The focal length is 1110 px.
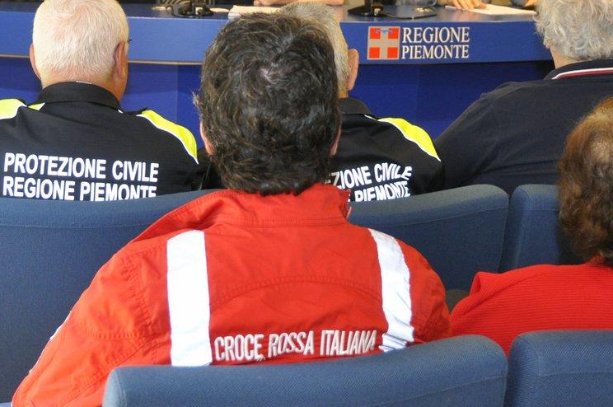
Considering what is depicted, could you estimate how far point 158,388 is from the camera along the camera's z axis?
3.63ft

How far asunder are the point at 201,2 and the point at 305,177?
3710 mm

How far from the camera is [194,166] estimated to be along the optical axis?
7.07ft

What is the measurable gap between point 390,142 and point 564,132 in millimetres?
425

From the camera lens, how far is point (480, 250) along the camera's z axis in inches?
80.3

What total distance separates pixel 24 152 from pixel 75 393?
31.5 inches

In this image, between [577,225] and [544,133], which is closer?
[577,225]

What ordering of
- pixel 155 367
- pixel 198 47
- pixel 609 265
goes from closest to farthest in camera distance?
pixel 155 367 → pixel 609 265 → pixel 198 47

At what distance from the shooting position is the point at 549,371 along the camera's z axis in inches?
50.1

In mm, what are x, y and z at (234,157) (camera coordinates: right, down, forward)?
(-95, -61, 1470)

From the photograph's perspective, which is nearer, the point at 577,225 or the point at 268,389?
the point at 268,389

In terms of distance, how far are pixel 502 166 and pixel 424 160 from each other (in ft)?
0.77

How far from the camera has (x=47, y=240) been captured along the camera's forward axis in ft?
5.84

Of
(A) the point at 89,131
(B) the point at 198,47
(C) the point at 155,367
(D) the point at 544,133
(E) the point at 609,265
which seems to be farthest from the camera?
(B) the point at 198,47

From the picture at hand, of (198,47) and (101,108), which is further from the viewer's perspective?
(198,47)

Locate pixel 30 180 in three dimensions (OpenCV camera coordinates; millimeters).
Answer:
(-507, -43, 2051)

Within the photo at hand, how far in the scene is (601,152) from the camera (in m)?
1.68

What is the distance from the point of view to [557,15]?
9.23ft

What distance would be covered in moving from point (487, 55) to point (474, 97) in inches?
12.3

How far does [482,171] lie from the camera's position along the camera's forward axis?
2497mm

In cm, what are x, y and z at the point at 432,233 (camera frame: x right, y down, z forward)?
(22, 5, 194)

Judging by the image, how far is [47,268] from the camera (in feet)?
5.95

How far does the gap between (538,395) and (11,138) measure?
3.81 ft
